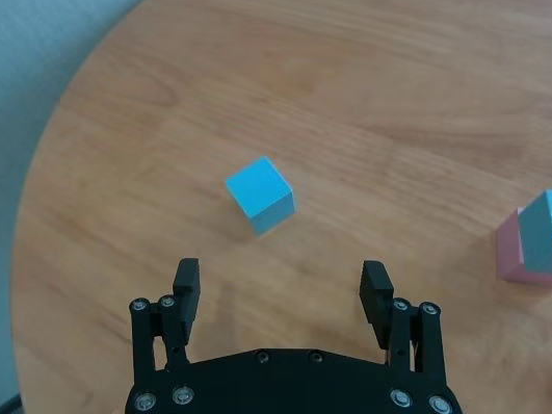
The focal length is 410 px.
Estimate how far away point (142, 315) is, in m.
0.14
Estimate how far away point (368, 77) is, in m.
0.31
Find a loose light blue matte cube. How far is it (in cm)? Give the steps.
Pixel: (260, 193)
Edges: (246, 167), (281, 221)
Apparent size = √((281 − 246)² + (221 − 167)²) = 64 px
True size ≈ 4.1 cm
Depth = focal length × true size / apparent size = 410 × 4.1 / 64 = 26.3 cm
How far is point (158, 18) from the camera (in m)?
0.38
